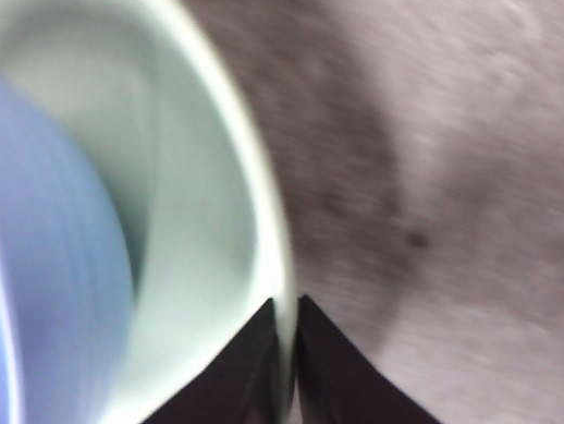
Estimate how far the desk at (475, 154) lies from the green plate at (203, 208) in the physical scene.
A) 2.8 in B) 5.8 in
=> A)
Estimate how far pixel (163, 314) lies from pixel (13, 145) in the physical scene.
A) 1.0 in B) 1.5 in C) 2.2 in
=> C)
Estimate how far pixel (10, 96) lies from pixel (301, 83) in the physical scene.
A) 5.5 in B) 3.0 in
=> B)
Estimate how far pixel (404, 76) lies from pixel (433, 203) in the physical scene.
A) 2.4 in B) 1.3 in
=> B)
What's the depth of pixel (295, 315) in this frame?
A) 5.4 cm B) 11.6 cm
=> B)
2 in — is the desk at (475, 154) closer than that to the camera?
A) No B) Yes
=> A)
